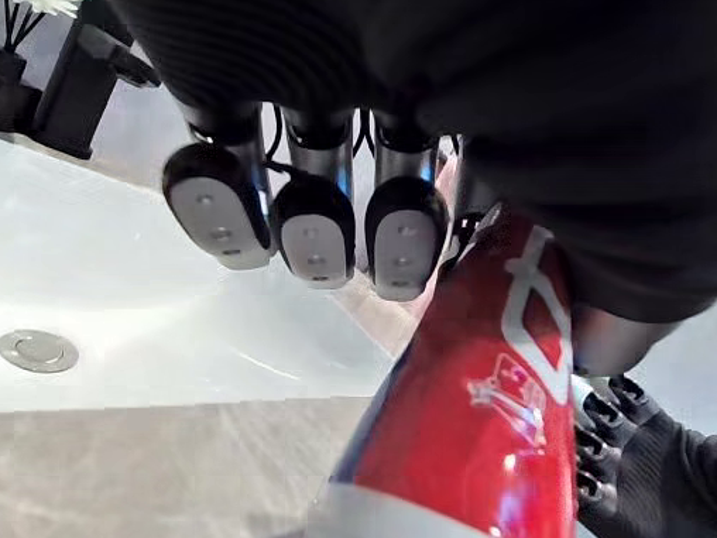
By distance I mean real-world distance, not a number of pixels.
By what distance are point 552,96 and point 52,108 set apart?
0.462 metres

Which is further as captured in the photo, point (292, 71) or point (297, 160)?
point (297, 160)

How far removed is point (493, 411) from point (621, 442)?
0.187 m

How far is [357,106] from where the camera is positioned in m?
0.077

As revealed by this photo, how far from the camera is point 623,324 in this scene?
0.085 meters

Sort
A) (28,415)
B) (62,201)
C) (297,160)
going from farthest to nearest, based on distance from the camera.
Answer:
(62,201), (28,415), (297,160)

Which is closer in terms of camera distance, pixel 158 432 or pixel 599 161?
pixel 599 161

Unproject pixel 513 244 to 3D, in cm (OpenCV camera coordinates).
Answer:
(3.4, -0.5, 9.1)

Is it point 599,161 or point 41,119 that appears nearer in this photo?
point 599,161

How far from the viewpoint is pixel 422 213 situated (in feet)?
0.315

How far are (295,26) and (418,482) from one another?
0.061 meters

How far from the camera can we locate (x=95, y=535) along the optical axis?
0.399 ft

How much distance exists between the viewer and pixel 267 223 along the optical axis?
0.370 feet

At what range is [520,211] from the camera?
0.243 ft

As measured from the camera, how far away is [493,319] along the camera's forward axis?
0.075 metres

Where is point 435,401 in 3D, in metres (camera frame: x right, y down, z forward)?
(0.012, 0.020, 0.063)

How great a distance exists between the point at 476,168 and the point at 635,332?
0.171 feet

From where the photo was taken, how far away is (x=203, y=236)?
10.9 centimetres

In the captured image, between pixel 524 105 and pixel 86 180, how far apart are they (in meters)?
0.439

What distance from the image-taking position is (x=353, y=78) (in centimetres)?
6.9

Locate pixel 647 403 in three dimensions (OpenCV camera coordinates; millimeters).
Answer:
(150, 70, 210)

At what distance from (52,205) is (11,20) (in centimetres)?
15.6

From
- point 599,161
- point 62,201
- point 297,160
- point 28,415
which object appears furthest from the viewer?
point 62,201
